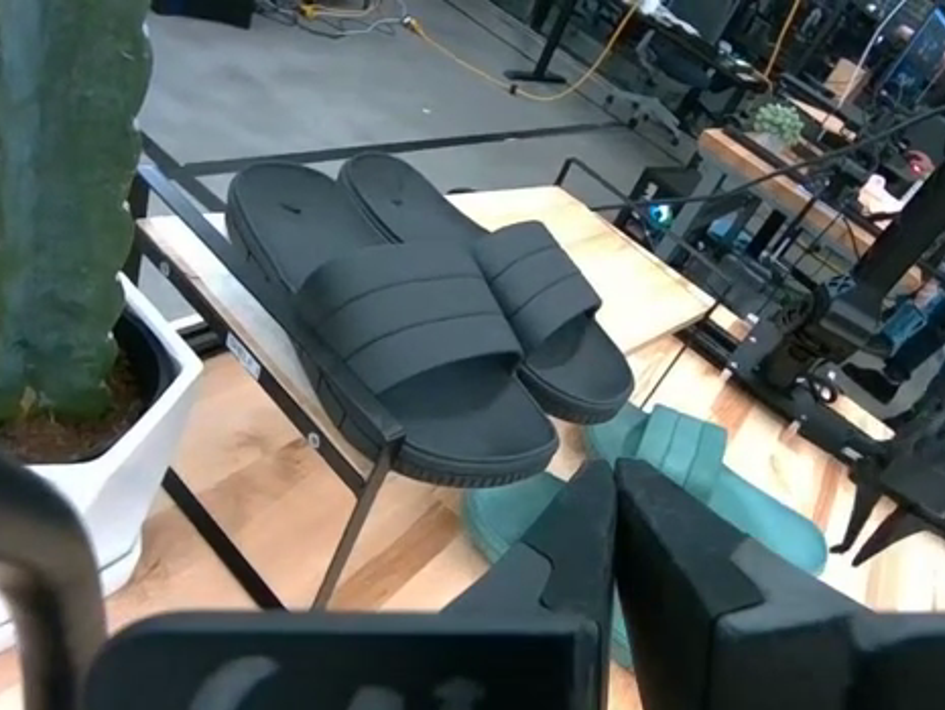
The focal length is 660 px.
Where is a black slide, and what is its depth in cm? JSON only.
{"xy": [383, 306], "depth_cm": 29.5}
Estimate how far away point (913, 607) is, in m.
0.666
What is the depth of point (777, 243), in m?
3.211
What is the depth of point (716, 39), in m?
4.047
